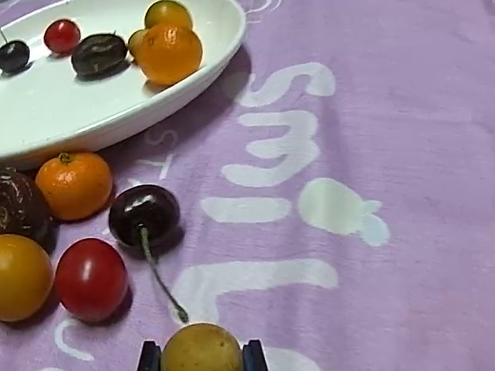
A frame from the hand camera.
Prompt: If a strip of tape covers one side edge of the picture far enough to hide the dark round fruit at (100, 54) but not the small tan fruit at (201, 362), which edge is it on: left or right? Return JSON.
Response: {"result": "left"}

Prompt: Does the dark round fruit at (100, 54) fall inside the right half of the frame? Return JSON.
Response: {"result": "no"}

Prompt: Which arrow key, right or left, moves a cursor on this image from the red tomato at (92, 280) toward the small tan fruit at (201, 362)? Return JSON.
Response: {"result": "right"}

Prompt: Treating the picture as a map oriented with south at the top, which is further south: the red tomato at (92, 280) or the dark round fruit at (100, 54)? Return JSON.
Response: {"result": "the dark round fruit"}

